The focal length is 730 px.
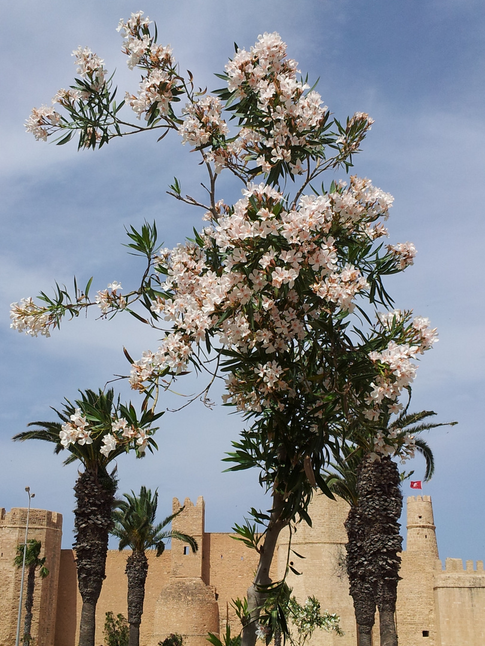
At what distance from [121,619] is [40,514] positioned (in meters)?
5.97

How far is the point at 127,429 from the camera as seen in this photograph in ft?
15.9

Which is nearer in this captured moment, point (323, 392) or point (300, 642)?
point (323, 392)

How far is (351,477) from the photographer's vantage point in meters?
19.0

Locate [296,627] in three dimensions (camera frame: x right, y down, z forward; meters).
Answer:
(2.01, 11.42, 27.16)

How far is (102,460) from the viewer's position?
1600cm

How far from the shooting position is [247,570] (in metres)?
32.7

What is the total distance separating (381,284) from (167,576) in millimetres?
30336

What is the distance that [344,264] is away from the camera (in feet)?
17.5

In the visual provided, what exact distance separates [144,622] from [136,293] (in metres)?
31.3

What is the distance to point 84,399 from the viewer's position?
5.20 m

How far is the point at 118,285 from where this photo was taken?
5.48 metres

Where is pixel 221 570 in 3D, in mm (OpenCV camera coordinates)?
(-956, 11132, 32625)

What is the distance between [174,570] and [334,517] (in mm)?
7548

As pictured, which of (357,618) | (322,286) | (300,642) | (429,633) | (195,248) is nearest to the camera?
(322,286)

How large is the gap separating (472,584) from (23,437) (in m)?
19.5

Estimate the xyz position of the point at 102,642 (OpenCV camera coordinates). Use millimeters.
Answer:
(-6150, 14017, 31781)

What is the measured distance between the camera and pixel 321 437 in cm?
488

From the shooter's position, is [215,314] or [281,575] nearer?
[215,314]

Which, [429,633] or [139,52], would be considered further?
[429,633]

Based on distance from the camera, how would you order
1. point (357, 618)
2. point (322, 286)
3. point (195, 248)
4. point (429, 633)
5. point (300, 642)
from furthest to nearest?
point (429, 633), point (300, 642), point (357, 618), point (195, 248), point (322, 286)

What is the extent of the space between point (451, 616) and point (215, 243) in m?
27.8

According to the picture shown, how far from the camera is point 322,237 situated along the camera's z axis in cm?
472
